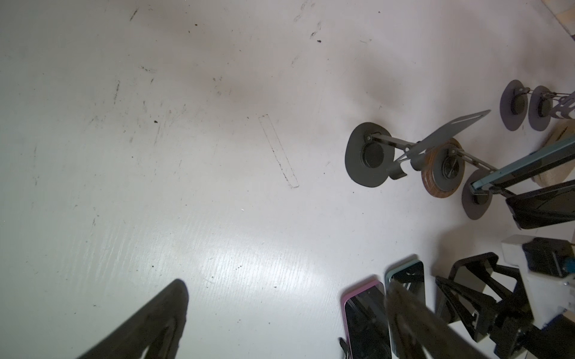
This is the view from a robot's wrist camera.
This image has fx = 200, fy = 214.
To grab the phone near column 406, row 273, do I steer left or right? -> Right.
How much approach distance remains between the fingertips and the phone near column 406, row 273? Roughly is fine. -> ~15cm.
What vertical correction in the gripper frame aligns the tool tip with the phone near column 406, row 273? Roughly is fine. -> 18cm down.
